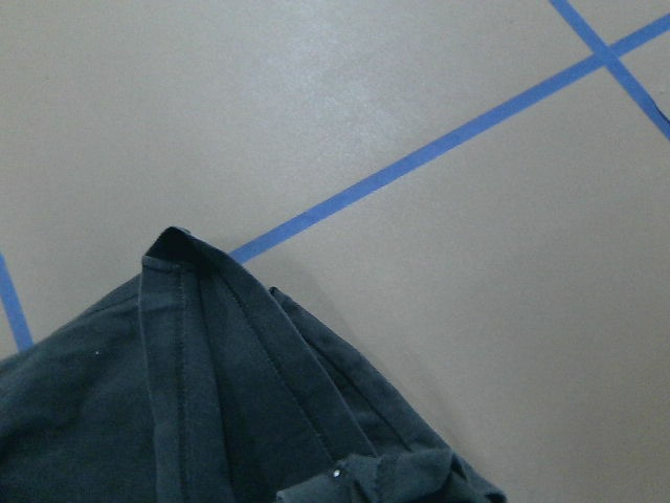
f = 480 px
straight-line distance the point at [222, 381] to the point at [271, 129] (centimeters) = 15.9
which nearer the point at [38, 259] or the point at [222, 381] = point at [222, 381]
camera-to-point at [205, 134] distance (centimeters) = 31.5
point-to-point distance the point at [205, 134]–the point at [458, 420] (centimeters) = 23.0
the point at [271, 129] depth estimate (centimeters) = 31.1
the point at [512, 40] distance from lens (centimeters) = 31.2
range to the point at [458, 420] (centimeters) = 25.2
